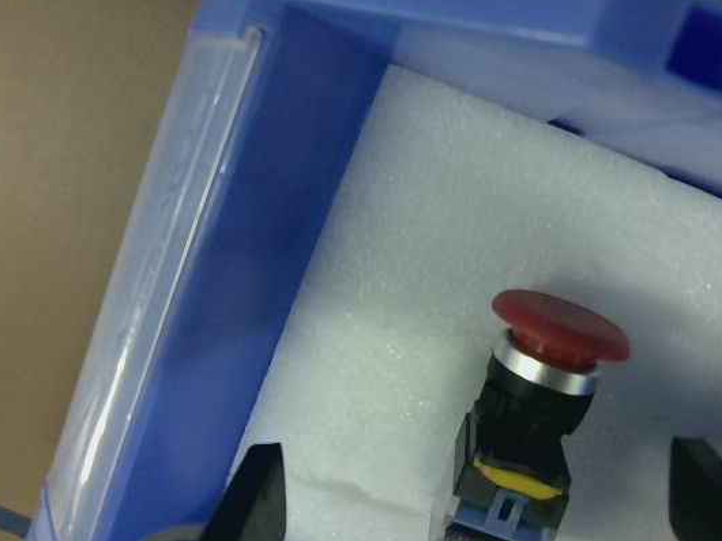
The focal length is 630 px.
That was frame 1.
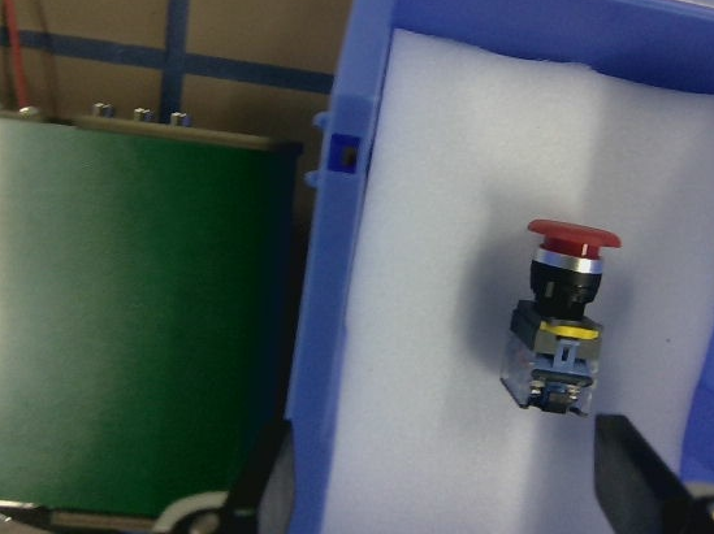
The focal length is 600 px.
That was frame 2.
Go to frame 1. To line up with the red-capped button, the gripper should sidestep right.
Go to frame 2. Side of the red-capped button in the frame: right.
